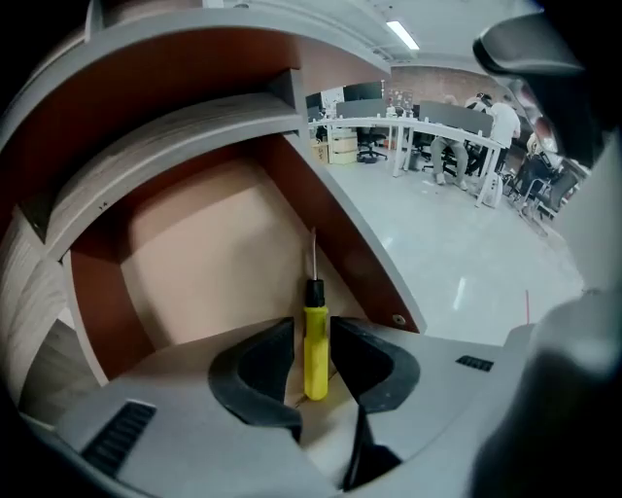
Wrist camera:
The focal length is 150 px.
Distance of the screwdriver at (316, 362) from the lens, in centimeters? 11.3 centimeters
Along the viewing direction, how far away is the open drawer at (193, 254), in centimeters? 10.7 centimeters
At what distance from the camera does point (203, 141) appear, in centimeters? 6.2 centimeters
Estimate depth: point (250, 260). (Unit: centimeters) 12.3 centimeters
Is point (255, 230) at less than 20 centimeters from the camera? yes
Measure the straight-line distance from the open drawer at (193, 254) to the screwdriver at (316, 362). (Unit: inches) 5.7 inches
